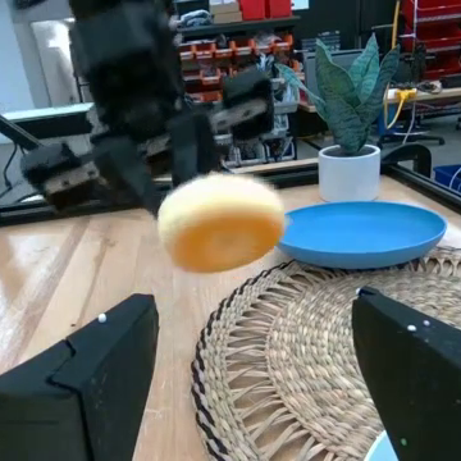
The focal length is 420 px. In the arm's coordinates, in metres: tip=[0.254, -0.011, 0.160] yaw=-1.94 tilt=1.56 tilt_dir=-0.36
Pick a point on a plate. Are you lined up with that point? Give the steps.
Plate: pixel (345, 234)
Spot straight below the gripper: below the image
Gap right in the image ≈ 0.132 m
Gap up in the image ≈ 0.384 m
Image right, in the arm's axes = (cos(yaw), sin(yaw)) = (cos(-1.94), sin(-1.94)) = (-0.361, -0.933)
Image up, in the arm's axes = (-sin(yaw), cos(yaw)) = (0.933, -0.361)
Move = gap right × image right + gap up × image up = 0.132 × (-0.361, -0.933) + 0.384 × (0.933, -0.361) = (0.311, -0.262) m
Target = tip + move = (0.254, -0.011) + (0.311, -0.262) = (0.565, -0.273) m
Length of the move = √(0.311² + (-0.262)²) = 0.407 m
Lined up (within 0.02 m)? 0.407 ≥ 0.02, so no
